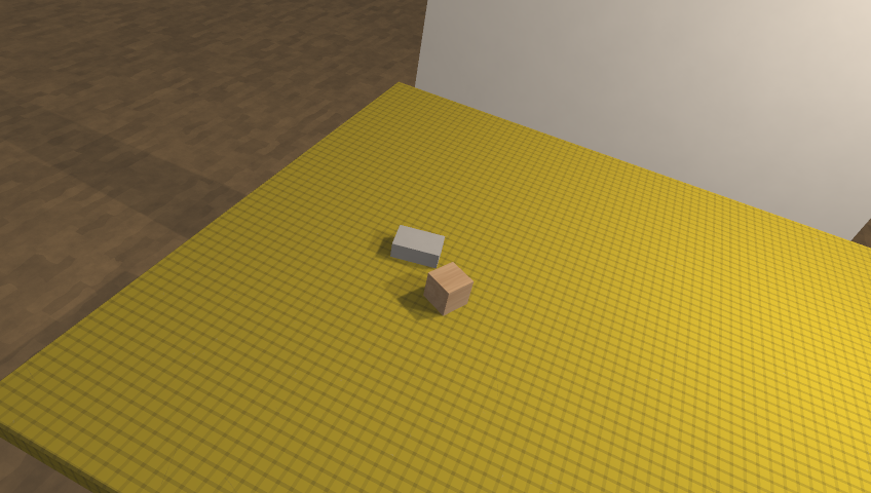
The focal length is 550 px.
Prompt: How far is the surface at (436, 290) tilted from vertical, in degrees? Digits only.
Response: 1

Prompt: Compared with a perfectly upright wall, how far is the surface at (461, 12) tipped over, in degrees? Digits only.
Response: 0

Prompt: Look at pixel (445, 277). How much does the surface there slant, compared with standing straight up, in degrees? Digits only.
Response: 90

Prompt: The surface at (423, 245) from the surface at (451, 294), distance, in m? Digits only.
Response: 0.088

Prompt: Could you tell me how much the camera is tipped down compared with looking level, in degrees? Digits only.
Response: 40

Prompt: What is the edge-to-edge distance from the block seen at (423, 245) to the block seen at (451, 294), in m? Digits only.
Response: 0.026

